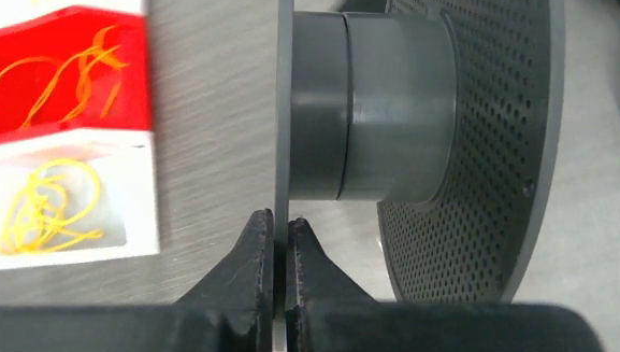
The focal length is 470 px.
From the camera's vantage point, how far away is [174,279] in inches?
18.30

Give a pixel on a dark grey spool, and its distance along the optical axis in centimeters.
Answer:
(374, 107), 15.3 centimeters

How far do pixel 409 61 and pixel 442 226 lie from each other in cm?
5.7

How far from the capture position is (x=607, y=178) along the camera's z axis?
371 mm

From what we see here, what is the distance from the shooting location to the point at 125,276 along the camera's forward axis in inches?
18.93

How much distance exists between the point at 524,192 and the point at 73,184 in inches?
19.72

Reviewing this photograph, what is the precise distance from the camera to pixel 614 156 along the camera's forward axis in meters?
0.371

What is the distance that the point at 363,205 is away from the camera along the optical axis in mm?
420

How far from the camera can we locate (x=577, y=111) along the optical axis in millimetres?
380

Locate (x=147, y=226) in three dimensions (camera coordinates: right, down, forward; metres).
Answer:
(-0.155, 0.048, 0.438)

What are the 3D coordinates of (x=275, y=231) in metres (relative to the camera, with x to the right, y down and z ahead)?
(-0.008, 0.013, 0.113)

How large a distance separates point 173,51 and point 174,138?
95mm

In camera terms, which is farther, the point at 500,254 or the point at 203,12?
the point at 203,12

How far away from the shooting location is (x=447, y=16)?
0.534ft

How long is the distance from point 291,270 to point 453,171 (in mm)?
80

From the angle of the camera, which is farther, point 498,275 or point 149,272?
point 149,272

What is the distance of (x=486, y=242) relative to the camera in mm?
133

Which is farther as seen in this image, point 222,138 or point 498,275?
point 222,138
